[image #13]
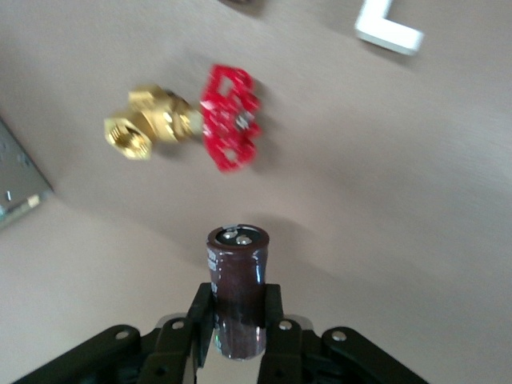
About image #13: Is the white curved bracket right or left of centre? right
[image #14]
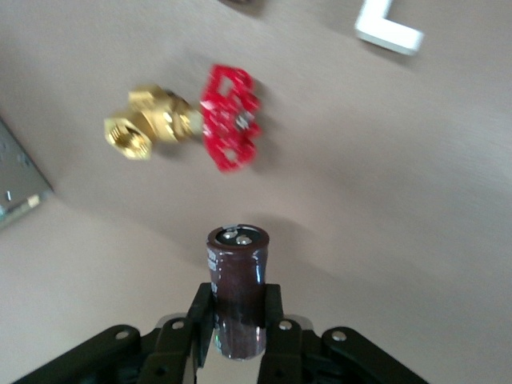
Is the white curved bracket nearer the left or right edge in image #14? right
